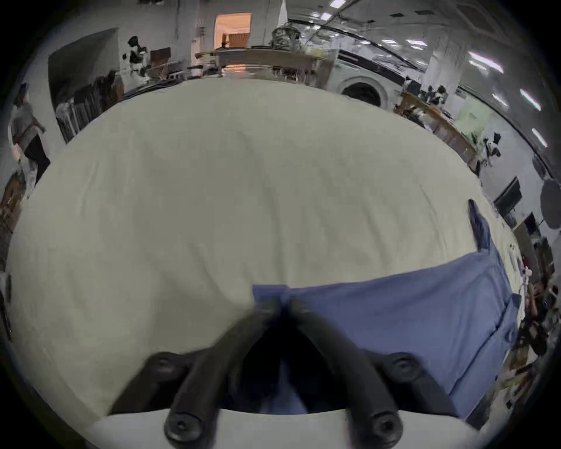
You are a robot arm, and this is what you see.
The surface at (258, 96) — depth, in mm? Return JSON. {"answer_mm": 341}
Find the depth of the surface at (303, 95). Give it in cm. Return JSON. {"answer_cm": 42.2}
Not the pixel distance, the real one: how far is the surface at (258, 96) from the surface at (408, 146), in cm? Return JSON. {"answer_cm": 42.1}
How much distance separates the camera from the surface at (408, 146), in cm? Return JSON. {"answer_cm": 33.4}
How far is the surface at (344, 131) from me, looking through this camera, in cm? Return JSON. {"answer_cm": 27.8}
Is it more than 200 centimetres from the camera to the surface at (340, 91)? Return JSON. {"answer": false}
